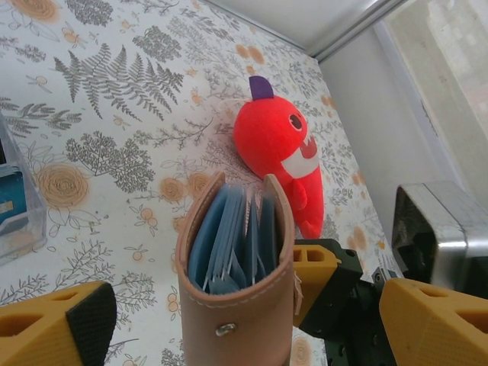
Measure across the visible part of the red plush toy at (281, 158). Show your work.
True size: about 8.5 cm
Opposite edges: (260, 176), (311, 135)
Apparent size = sqrt((311 - 260)^2 + (176 - 135)^2) = 65 px
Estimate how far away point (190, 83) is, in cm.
41.1
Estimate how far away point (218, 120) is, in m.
0.42
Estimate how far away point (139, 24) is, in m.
0.39
